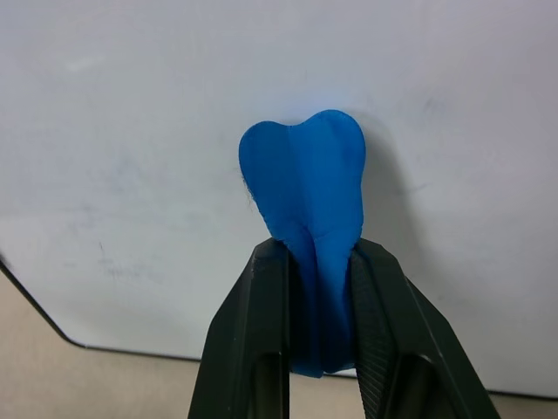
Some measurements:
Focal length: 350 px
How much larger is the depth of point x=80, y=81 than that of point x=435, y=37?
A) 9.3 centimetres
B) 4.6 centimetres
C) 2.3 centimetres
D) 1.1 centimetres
C) 2.3 centimetres
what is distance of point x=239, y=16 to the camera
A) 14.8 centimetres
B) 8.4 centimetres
B) 8.4 centimetres
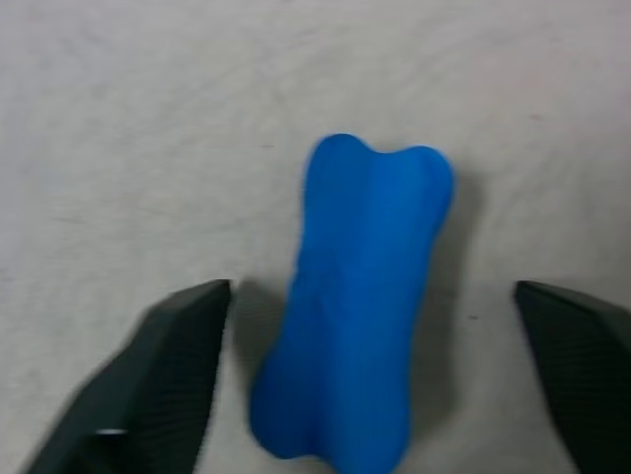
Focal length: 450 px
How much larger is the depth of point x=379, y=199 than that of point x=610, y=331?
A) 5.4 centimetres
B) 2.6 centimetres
B) 2.6 centimetres
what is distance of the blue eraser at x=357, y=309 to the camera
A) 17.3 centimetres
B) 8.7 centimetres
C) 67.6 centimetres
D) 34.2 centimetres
B) 8.7 centimetres
